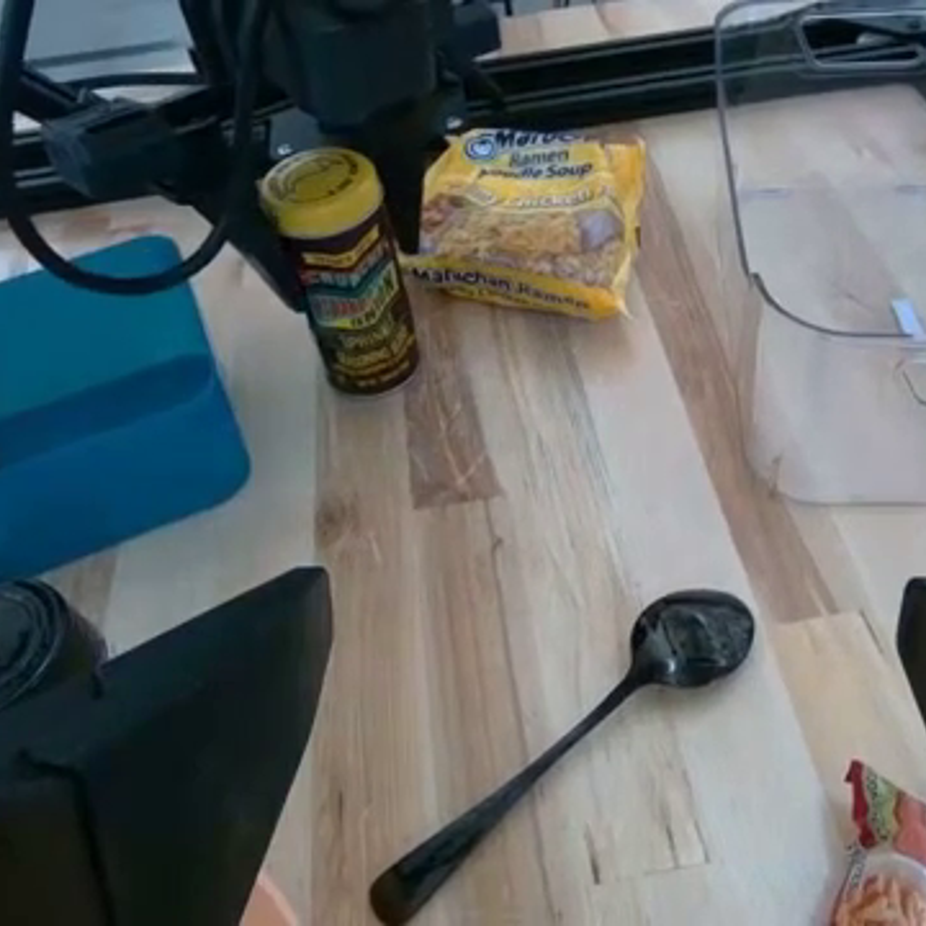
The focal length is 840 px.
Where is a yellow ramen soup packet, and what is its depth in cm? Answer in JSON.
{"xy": [533, 194], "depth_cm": 44.2}
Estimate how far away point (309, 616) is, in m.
0.099
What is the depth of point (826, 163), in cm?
51.7
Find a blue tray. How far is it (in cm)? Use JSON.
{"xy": [70, 371], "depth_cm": 43.1}
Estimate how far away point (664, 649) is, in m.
0.310
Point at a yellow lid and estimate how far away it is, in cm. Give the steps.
Position in the image: (322, 189)
Opposite edges: (268, 210), (373, 175)
Apparent span = √((373 − 268)² + (210 − 175)²) = 111 px
True span ≈ 4.4 cm
Depth = focal length × true span / apparent span = 840 × 4.4 / 111 = 33.3 cm
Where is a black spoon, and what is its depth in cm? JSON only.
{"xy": [693, 628], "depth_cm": 31.7}
